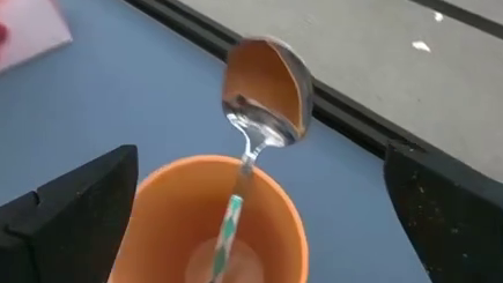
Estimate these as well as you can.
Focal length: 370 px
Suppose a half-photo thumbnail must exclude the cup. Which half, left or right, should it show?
Right
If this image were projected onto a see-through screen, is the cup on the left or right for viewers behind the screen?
Right
